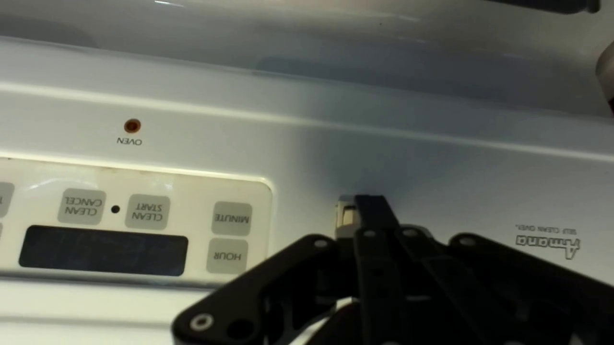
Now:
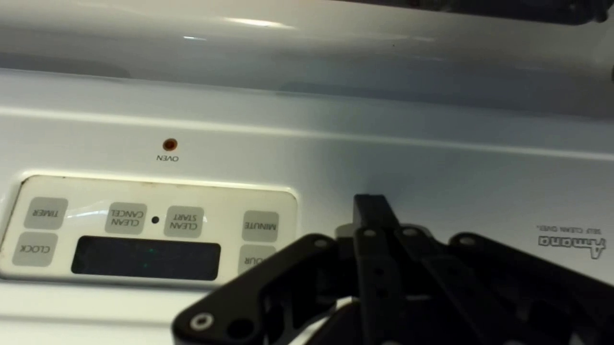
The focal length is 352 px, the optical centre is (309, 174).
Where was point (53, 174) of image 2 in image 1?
out of view
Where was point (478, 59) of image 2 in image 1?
[467, 44]
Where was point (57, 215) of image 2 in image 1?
[2, 201]
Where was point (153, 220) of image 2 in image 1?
[113, 209]
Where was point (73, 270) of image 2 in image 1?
[21, 263]
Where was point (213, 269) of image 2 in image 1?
[180, 264]
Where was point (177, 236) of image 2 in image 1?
[140, 228]
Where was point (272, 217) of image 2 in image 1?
[244, 209]
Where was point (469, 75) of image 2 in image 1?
[456, 60]
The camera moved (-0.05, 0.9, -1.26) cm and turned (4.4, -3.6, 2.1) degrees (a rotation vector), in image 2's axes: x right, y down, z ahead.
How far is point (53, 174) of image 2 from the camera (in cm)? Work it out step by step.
In image 1: out of view, so can't triangulate
Depth by eye ≈ 18.5 cm
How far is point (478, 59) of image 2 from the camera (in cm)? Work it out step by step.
In image 1: (467, 44)
Lens distortion: small
Without the rotation = (467, 44) rotated by (-4.4, 3.6, -2.1) degrees = (485, 64)
Shift in x = 485 − 478 = 7 px, too small to triangulate
Depth by eye ≈ 31.2 cm
